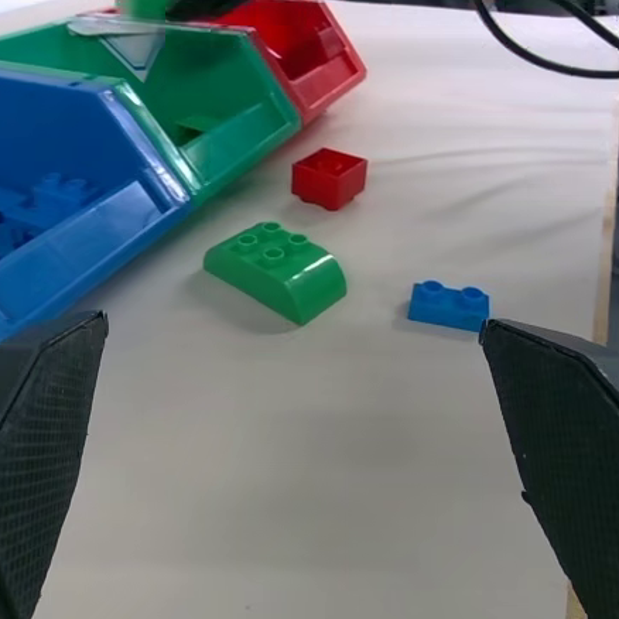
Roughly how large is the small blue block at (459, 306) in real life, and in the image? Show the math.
Real size ≈ 3.1 cm
Edge pixels: (412, 298), (489, 312)
Size in pixels = √((489 - 412)² + (312 - 298)²) = 78 px
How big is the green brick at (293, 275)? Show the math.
Real size ≈ 5.5 cm
Edge pixels: (231, 239), (335, 300)
Size in pixels = √((335 - 231)² + (300 - 239)²) = 121 px
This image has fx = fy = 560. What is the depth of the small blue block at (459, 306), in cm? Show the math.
Depth = focal length × real size / size in pixels = 560 × 3.1 / 78 = 22.3 cm
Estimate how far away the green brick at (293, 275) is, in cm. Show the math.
Depth = focal length × real size / size in pixels = 560 × 5.5 / 121 = 25.5 cm
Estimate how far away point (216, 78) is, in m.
0.353
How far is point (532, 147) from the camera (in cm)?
37.7
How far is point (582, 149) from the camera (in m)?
0.372
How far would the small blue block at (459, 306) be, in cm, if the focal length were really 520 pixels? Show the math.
Depth = focal length × real size / size in pixels = 520 × 3.1 / 78 = 20.7 cm
